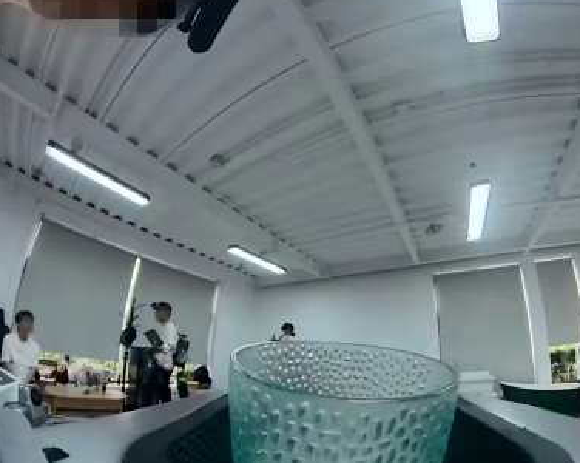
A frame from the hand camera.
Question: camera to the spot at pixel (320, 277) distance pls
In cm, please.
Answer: 459.0 cm

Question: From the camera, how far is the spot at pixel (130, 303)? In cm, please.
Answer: 359.5 cm

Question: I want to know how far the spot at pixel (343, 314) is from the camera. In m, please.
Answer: 4.141 m

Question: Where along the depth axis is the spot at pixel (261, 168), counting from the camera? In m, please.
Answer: 2.428 m

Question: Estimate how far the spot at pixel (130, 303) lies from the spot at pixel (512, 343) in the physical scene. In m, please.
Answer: 6.294 m

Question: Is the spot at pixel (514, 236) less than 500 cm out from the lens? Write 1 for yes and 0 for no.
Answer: 1

